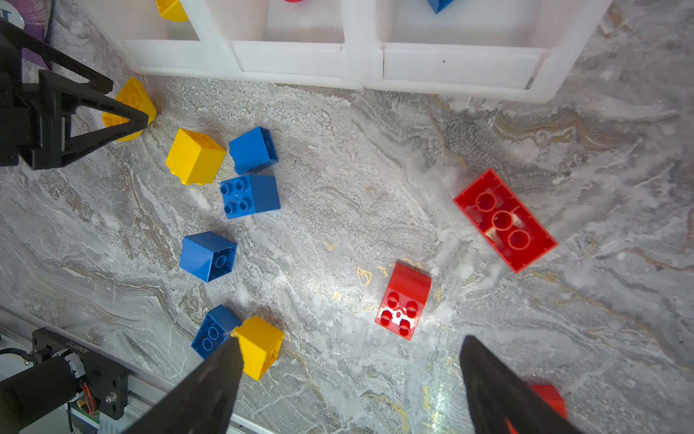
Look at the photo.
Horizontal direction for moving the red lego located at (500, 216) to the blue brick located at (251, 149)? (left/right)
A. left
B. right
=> A
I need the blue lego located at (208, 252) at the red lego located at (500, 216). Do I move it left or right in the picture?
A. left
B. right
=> B
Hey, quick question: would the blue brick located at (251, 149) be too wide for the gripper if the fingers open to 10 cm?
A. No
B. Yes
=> A
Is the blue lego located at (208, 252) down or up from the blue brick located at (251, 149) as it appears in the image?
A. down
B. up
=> A
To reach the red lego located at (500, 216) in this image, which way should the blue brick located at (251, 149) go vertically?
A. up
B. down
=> B
